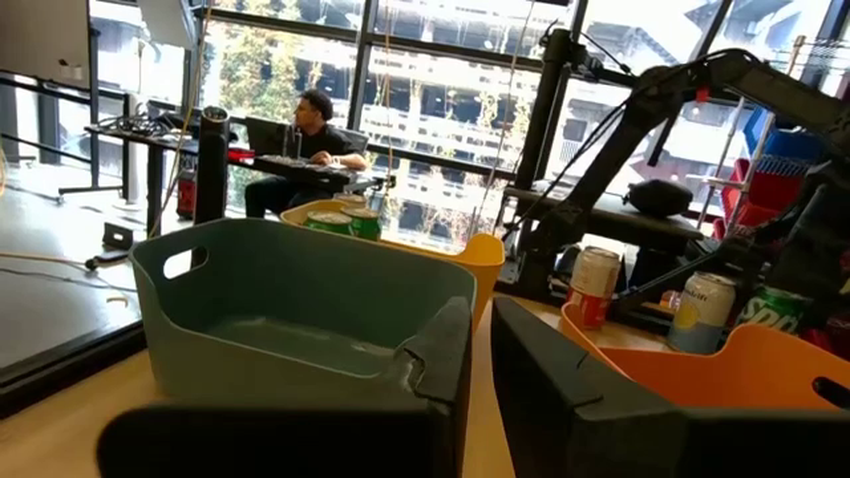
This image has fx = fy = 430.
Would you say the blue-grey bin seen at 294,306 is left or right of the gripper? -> left
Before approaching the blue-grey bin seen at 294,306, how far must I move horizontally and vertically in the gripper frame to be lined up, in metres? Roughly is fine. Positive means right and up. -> [-0.17, -0.18]
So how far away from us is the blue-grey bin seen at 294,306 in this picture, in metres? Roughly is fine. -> 0.49
